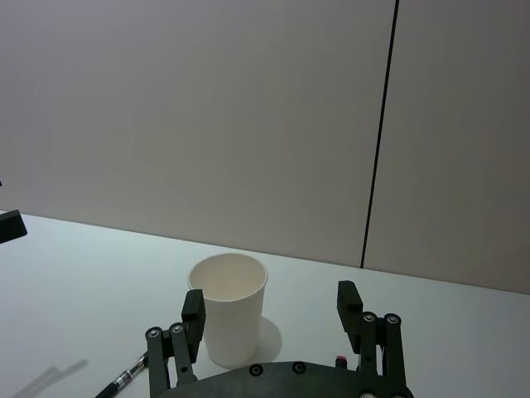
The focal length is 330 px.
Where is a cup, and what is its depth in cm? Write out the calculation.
Position in the image: (230, 279)
Opposite edges: (220, 255), (250, 357)
Apparent size = sqrt((250 - 220)^2 + (357 - 255)^2) = 106 px
Actual size ≈ 12.5 cm
Distance = focal length * actual size / apparent size = 330 * 12.5 / 106 = 38.9 cm
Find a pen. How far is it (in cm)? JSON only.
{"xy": [126, 377], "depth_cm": 37.5}
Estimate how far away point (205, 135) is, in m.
0.549
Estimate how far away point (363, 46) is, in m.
0.426
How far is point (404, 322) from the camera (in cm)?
45.9
